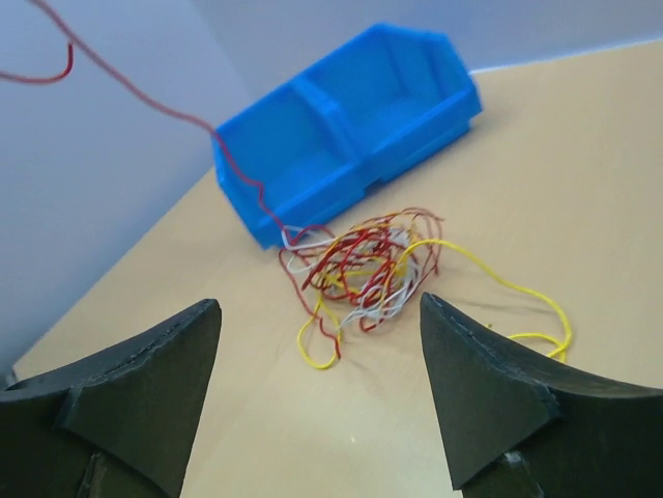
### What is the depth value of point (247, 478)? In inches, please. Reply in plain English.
From where the picture was taken, point (247, 478) is about 12.3 inches away.

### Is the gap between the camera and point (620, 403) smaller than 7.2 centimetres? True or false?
true

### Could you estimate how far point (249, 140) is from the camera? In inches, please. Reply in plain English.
The range from the camera to point (249, 140) is 24.8 inches.

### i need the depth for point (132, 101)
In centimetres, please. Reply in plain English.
From the lens, point (132, 101) is about 77.8 centimetres away.

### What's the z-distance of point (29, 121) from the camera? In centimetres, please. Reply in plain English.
The distance between the lens and point (29, 121) is 67.5 centimetres.

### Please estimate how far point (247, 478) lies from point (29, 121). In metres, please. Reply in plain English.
Straight-line distance, point (247, 478) to point (29, 121): 0.692 metres.

